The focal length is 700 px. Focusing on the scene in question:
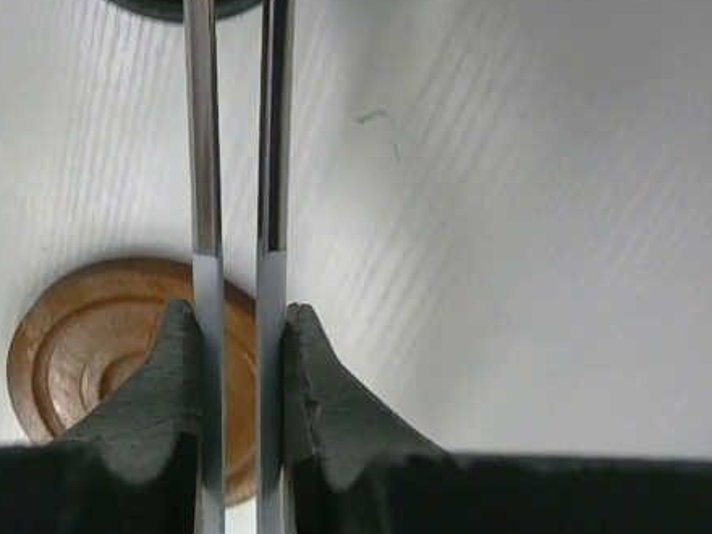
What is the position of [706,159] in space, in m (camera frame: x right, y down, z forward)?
(0.099, -0.031, 0.214)

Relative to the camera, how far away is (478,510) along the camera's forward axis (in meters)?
0.03

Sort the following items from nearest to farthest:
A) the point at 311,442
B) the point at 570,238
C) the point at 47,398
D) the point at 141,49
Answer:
the point at 311,442, the point at 141,49, the point at 570,238, the point at 47,398

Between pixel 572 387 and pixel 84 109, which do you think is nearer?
pixel 84 109

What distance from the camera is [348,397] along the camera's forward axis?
95 millimetres

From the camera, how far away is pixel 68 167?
215mm

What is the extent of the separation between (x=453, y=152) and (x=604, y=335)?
8.2cm

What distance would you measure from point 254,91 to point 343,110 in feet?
0.09

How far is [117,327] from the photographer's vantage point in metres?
0.23

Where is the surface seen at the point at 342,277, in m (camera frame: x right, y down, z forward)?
(-0.005, 0.003, 0.233)

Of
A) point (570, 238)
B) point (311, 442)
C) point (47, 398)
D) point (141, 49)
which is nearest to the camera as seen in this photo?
point (311, 442)

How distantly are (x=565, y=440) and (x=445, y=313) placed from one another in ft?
0.22

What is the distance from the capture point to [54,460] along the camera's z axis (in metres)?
0.03

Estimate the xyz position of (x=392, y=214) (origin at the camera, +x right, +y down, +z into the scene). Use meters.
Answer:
(0.011, -0.017, 0.222)

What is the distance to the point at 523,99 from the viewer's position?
0.675 ft

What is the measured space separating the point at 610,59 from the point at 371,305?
0.335 ft

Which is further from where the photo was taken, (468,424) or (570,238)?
(468,424)

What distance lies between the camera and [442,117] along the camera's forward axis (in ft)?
0.68

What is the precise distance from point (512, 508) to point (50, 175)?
215mm

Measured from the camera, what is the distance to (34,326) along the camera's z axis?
0.23 metres

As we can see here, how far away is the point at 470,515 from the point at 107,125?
201 millimetres

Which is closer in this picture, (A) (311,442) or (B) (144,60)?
(A) (311,442)

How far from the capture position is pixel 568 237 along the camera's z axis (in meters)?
0.23
